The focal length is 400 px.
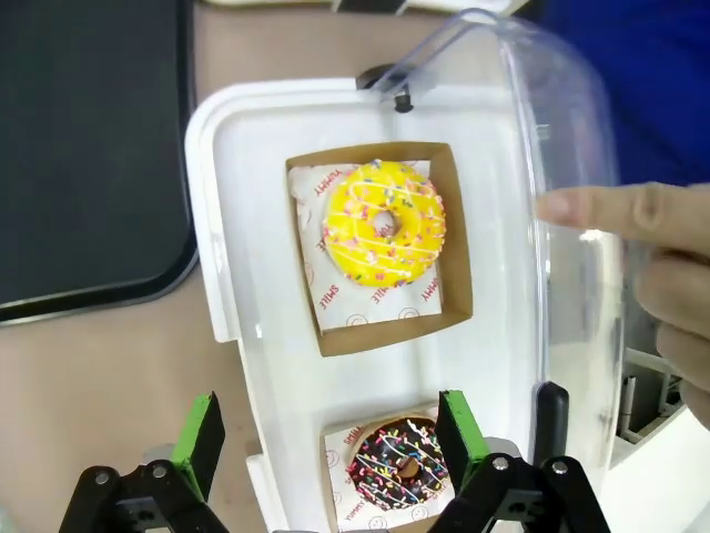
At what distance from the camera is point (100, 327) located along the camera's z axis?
266 millimetres

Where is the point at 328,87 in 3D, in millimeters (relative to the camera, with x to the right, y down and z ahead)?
(-20, -140, 277)

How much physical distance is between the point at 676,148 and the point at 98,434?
586 mm

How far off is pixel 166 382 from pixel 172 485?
0.767ft

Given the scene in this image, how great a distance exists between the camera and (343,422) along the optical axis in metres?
0.328

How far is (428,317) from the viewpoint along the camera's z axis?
0.324m

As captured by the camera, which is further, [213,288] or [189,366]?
[189,366]

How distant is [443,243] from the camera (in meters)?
0.322

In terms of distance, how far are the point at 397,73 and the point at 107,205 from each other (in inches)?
9.08

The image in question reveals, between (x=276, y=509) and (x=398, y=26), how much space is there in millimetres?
438

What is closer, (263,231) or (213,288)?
(213,288)

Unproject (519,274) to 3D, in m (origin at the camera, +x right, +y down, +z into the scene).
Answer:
(0.160, 0.000, 0.367)

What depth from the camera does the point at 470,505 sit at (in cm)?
7.7

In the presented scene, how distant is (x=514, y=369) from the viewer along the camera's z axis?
378 millimetres

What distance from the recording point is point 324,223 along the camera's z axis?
0.286 metres

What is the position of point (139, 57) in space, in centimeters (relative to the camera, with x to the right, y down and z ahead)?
(-17.2, -17.3, 25.3)

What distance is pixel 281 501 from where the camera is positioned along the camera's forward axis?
12.44 inches

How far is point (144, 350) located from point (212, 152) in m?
0.159

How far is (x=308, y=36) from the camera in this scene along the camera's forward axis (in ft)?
0.955

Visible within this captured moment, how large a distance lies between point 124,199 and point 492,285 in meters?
0.322

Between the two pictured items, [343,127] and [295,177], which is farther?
[343,127]
